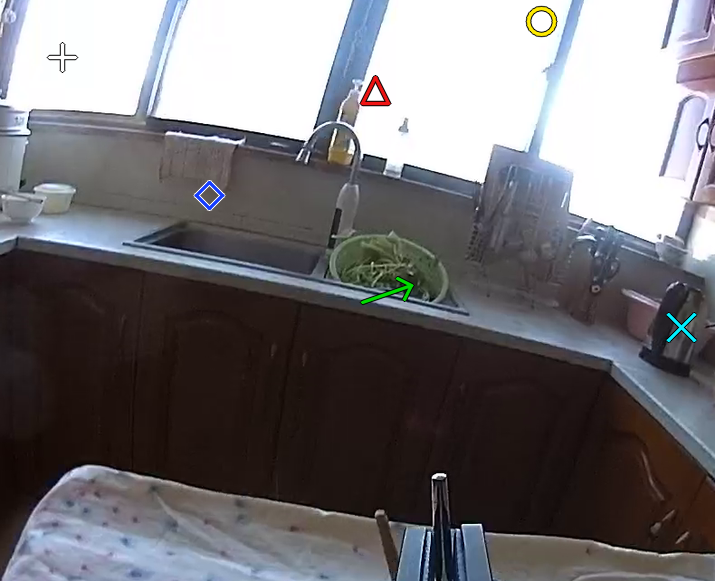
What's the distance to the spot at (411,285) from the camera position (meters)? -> 1.38 m
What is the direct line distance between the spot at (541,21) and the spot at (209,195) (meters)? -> 1.24 m
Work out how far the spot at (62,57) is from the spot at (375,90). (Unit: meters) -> 1.16 m
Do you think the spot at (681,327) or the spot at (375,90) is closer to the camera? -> the spot at (681,327)
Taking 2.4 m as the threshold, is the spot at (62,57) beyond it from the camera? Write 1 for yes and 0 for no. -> 0
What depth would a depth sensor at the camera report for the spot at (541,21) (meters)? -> 1.72 m
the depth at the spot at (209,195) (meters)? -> 1.64 m
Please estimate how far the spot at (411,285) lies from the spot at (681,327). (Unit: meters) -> 0.69 m
